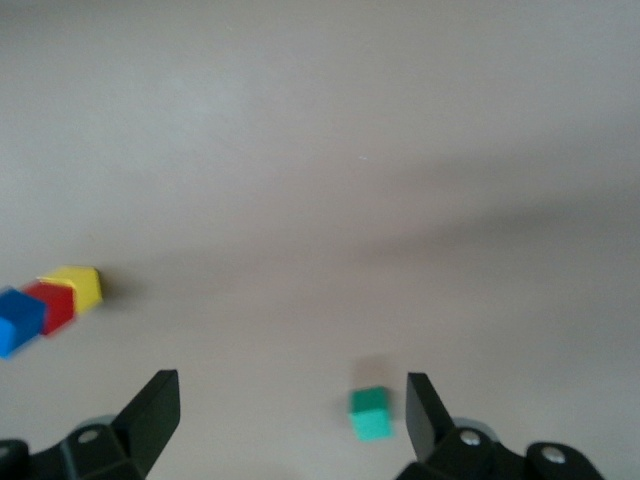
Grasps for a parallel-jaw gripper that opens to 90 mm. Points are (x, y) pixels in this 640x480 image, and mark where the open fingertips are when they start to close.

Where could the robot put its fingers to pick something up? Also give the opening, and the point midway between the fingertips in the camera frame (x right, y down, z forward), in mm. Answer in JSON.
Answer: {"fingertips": [[348, 413], [396, 405]], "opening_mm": 71, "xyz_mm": [71, 242, 554]}

